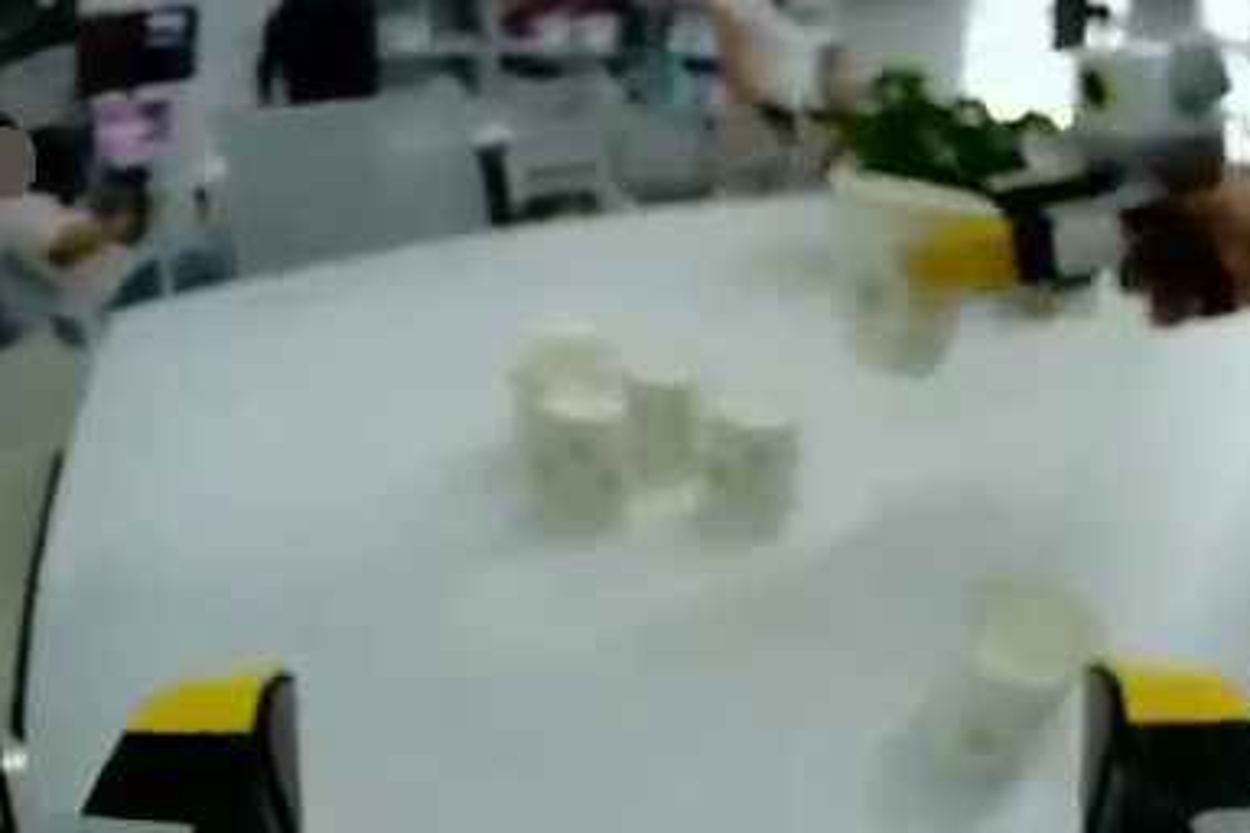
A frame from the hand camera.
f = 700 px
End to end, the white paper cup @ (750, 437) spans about 0.09 m.
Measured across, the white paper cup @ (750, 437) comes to 0.06 m.
